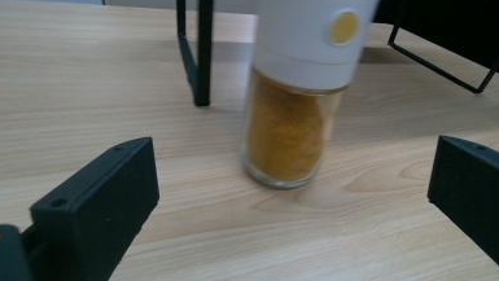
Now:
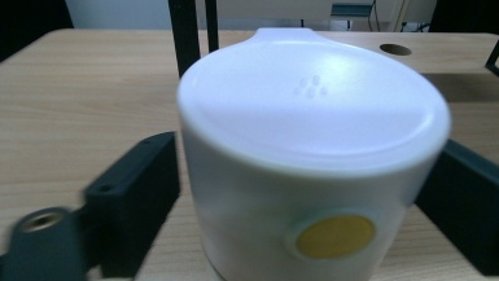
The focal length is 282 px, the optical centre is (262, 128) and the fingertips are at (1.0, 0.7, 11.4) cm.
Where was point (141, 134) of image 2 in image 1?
[137, 80]
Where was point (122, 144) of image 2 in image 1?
[122, 86]
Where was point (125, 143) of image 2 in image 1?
[125, 85]
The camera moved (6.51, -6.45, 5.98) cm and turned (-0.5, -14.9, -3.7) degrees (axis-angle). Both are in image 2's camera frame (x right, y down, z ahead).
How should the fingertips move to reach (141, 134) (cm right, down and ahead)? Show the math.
Same point in image 1: (137, 80)
Lens distortion: small
Without the rotation = (137, 80) rotated by (0.5, 14.9, 3.7) degrees = (220, 76)
Shift in x = 220 - 141 = 79 px
Pixels from centre = 220 - 262 = -42 px
Depth = (focal length × move right - pixels from centre × move ahead) / shift = (282 × 6.51 - (-42) × 5.98) / 79 = (1835.82 - (-251.16)) / 79 = 2086.98 / 79 = 26.4 cm
Right of the camera = (x - centre x) × depth / focal length = (141 - 262) × 26.4 / 282 = -11.3 cm
Down from the camera = (y - centre y) × depth / focal length = (134 - 128) × 26.4 / 282 = 0.6 cm
From the fingertips = (right, down, depth) - fingertips = (-11.3, 0.6, 26.4) - (1.0, 0.7, 11.4) = (-12.3, -0.1, 15.0) cm
Would the fingertips close on that exact spot? no
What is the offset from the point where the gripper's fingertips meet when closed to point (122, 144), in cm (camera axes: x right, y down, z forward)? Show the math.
Same point in image 1: (122, 86)
Lens distortion: small
Without the rotation = (122, 86) rotated by (0.5, 14.9, 3.7) degrees = (207, 81)
Shift in x = 207 - 122 = 85 px
Pixels from centre = 207 - 262 = -55 px
Depth = (focal length × move right - pixels from centre × move ahead) / shift = (282 × 6.51 - (-55) × 5.98) / 85 = (1835.82 - (-328.9)) / 85 = 2164.72 / 85 = 25.5 cm
Right of the camera = (x - centre x) × depth / focal length = (122 - 262) × 25.5 / 282 = -12.7 cm
Down from the camera = (y - centre y) × depth / focal length = (144 - 128) × 25.5 / 282 = 1.4 cm
From the fingertips = (right, down, depth) - fingertips = (-12.7, 1.4, 25.5) - (1.0, 0.7, 11.4) = (-13.7, 0.7, 14.1) cm
Would the fingertips close on that exact spot? no
